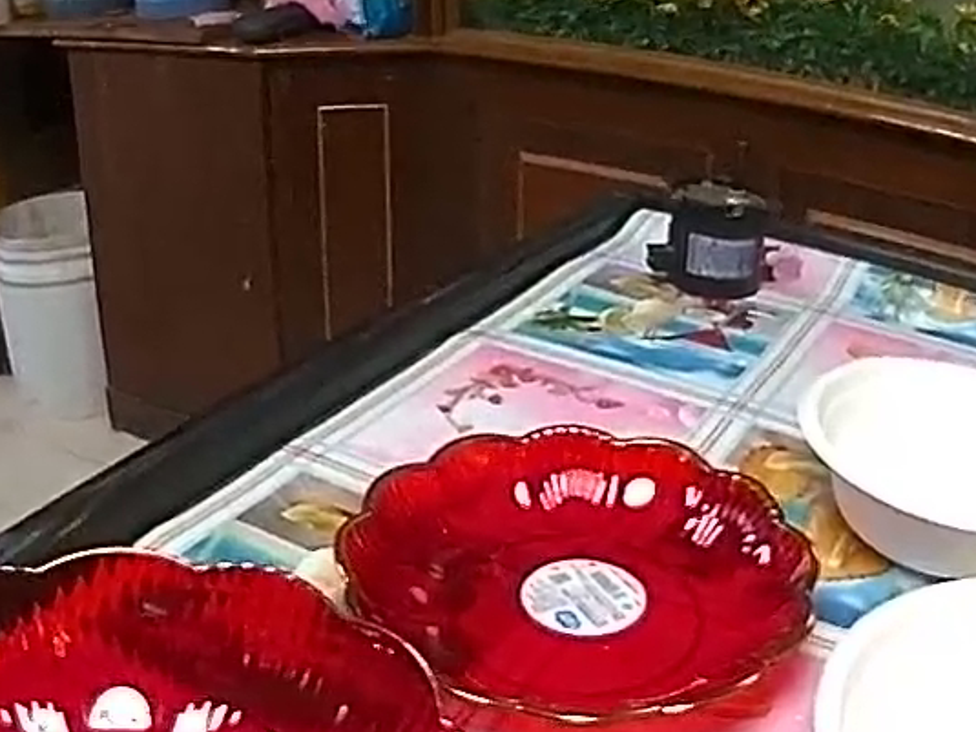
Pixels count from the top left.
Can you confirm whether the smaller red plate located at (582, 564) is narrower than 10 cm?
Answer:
No
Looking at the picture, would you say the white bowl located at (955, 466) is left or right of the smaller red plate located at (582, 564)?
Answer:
Right
